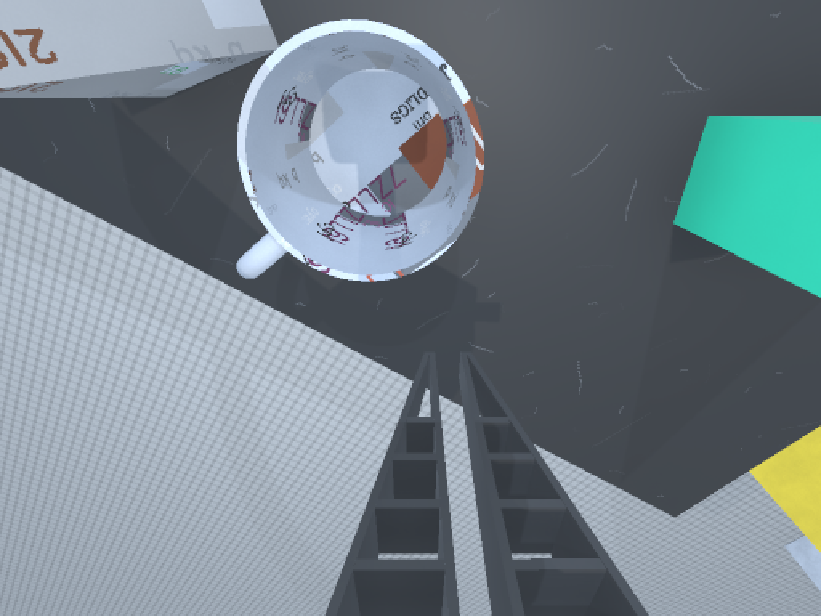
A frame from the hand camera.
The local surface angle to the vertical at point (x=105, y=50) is 31°.
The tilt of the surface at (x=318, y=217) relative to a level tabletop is 83°.
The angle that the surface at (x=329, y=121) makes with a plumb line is 90°.
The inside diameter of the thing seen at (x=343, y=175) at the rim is 7 cm.
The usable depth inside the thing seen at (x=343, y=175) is 6 cm.
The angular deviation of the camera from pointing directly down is 28°.
